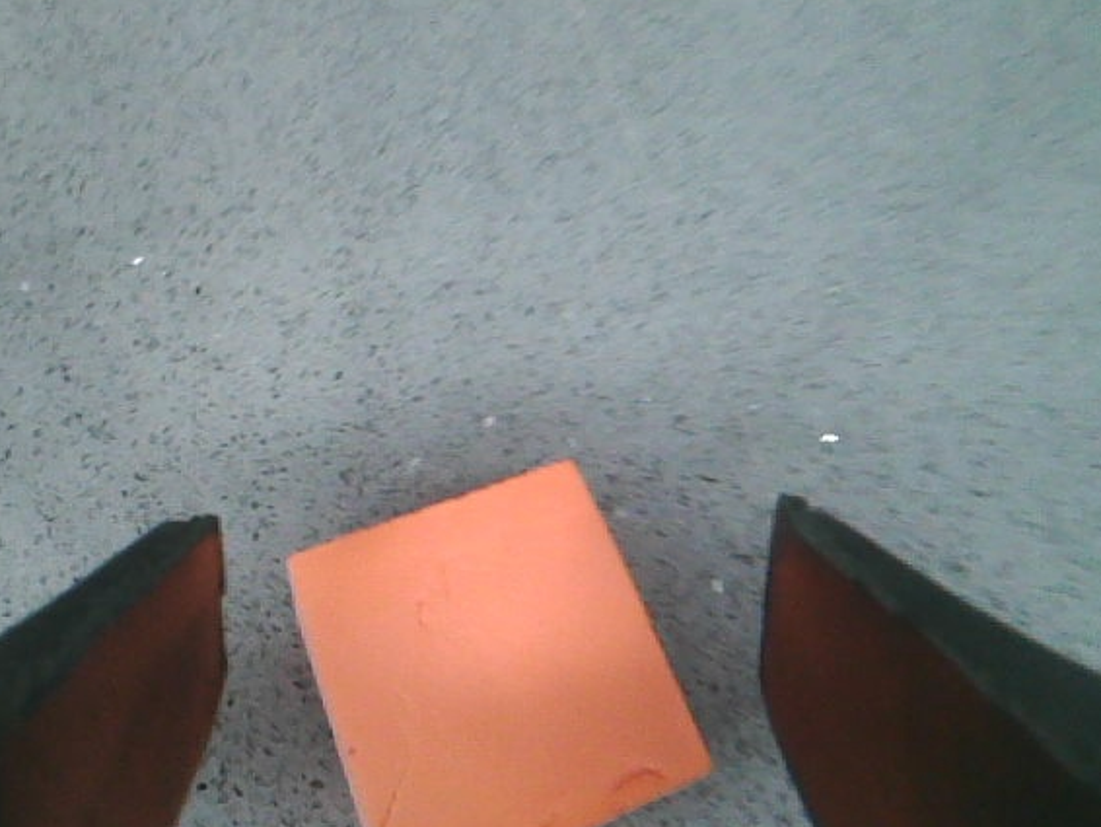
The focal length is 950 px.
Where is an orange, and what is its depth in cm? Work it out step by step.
Position in the image: (493, 680)
Opposite edges: (333, 733), (652, 622)
Size in pixels = sqrt((652 - 333)**2 + (733 - 622)**2) = 338 px
True size ~ 6.1 cm
Distance = focal length * true size / size in pixels = 950 * 6.1 / 338 = 17.1 cm
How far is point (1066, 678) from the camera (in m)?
0.075
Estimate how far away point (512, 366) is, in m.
0.268
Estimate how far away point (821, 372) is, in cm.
28.2
